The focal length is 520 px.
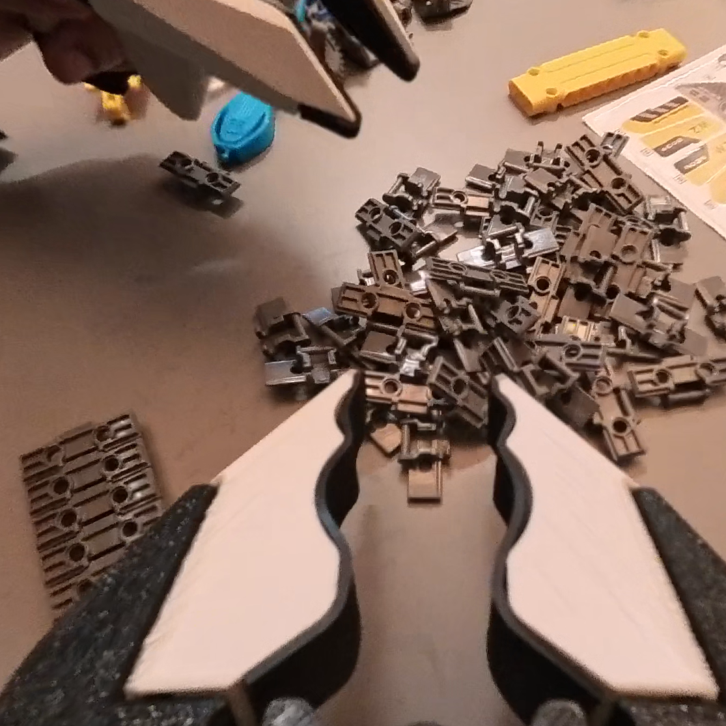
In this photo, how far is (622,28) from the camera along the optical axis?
289 mm

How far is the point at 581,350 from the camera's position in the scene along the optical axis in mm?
169

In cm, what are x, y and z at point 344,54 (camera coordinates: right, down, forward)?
(-0.5, -15.3, 29.3)

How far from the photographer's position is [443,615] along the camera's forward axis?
0.485 ft

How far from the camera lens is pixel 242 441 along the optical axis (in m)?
0.188

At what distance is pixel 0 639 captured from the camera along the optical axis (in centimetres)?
16.4

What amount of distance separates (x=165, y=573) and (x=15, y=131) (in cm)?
28.9

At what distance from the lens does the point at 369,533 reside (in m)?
0.165

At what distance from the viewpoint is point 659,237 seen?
20.9 centimetres

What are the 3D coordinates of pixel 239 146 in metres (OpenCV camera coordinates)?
(-0.051, -0.093, 0.259)

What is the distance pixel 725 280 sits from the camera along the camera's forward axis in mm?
197

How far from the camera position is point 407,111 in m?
0.273

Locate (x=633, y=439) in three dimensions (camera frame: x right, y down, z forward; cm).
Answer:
(9.1, 2.6, 16.1)
